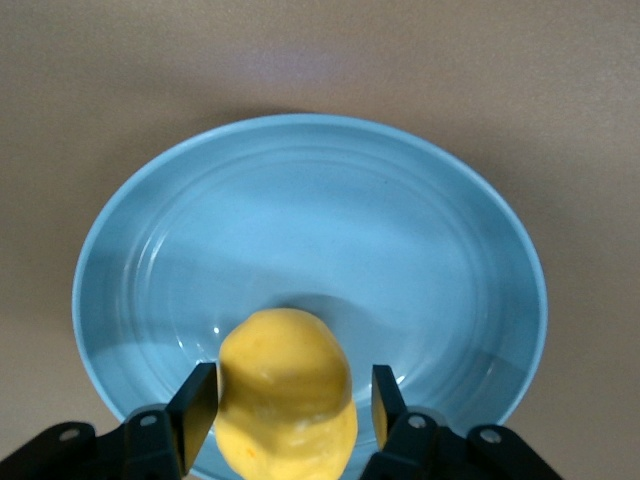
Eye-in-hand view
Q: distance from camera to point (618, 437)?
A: Roughly 20.9 cm.
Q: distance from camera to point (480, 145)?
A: Roughly 15.3 cm.
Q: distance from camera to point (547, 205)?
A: Roughly 16.1 cm.
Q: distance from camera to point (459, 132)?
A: Roughly 15.1 cm.
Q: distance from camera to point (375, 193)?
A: Roughly 15.4 cm.
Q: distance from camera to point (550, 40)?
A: Roughly 13.7 cm.
